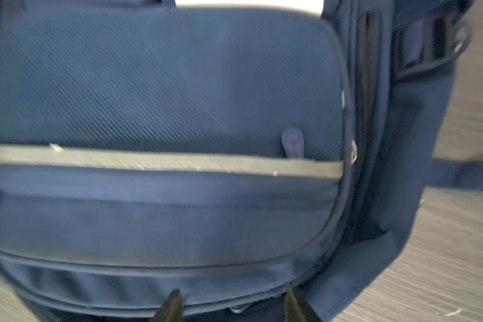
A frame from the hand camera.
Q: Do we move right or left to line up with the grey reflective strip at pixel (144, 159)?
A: The grey reflective strip at pixel (144, 159)? left.
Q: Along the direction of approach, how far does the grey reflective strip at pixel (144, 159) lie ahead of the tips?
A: About 0.044 meters along the axis.
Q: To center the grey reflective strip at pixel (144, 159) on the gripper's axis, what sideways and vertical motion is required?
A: Move 0.054 meters to the left and 0.045 meters up.
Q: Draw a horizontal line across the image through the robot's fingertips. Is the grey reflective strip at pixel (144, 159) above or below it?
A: The grey reflective strip at pixel (144, 159) appears above the robot's fingertips in the image.
